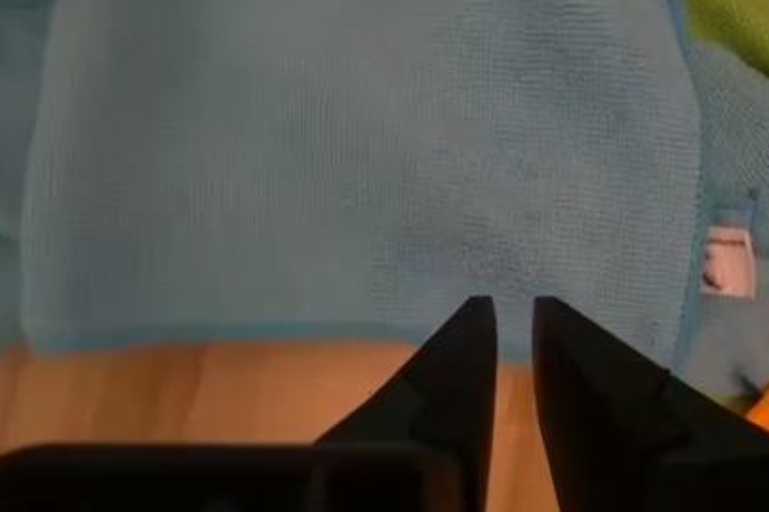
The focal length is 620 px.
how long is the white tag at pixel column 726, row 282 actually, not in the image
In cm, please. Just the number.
2.1
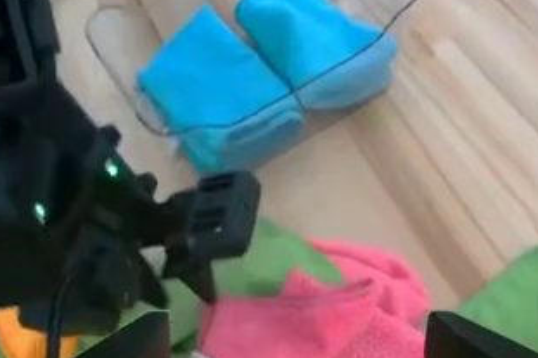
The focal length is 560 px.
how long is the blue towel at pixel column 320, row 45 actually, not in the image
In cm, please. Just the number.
16.5
